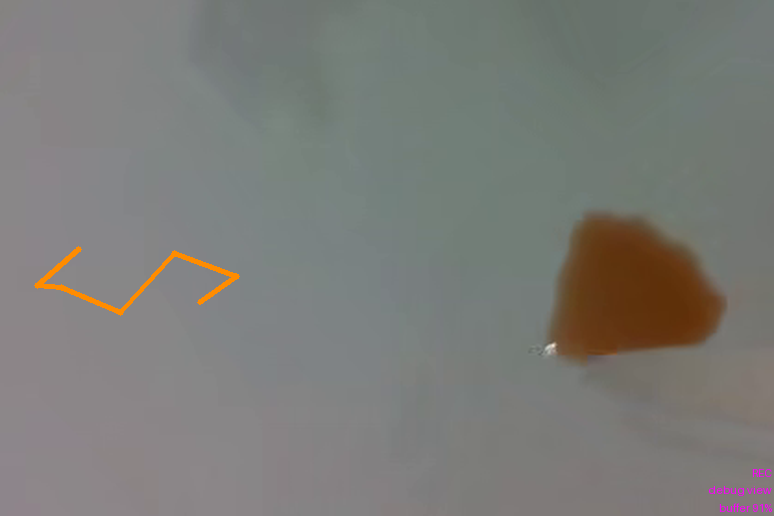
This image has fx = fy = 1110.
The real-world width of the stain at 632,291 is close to 3 centimeters.
